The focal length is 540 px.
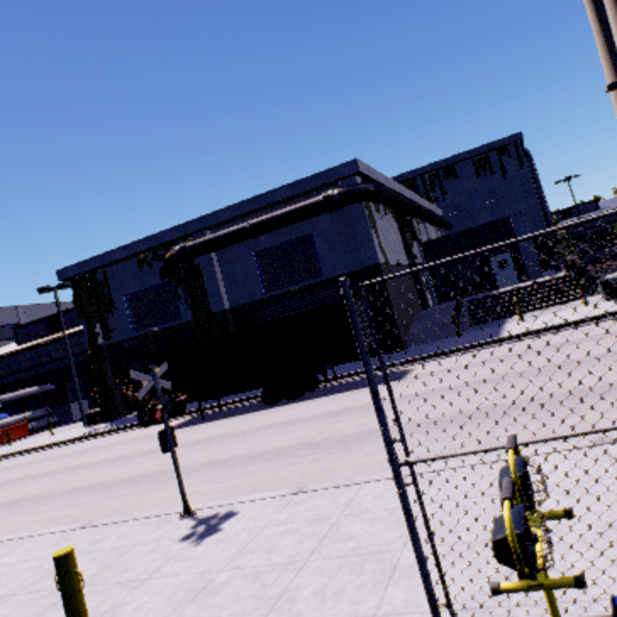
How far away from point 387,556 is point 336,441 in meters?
7.63

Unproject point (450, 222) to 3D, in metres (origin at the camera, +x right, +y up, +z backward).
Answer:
(14.84, 9.09, -55.31)

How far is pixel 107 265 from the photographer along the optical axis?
36159mm

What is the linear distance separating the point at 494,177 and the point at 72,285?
41317 millimetres

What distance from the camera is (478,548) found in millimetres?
6001

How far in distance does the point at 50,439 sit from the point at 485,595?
119 feet

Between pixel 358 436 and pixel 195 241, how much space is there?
21.2 meters

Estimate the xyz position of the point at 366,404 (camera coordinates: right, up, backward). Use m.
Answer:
(1.97, -3.06, -18.05)

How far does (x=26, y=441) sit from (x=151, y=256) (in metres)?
16.8

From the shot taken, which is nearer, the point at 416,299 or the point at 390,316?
the point at 390,316

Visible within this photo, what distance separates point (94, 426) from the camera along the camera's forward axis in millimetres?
37001

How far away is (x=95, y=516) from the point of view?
13.6 metres

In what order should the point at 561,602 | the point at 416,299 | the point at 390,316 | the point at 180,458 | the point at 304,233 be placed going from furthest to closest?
the point at 416,299, the point at 304,233, the point at 390,316, the point at 180,458, the point at 561,602

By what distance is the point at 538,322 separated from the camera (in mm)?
24674

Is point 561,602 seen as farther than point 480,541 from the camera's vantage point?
No

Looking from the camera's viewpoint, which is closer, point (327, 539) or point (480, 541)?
point (480, 541)

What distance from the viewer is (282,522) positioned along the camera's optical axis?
8570 mm

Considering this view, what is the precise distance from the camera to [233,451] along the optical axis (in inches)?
653

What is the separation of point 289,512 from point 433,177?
5331cm

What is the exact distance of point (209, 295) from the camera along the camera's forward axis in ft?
110

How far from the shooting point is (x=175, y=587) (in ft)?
24.2

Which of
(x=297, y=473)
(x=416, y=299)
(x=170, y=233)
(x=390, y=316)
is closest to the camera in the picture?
(x=297, y=473)

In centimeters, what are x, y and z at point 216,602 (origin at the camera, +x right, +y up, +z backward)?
(-104, -335, -661)
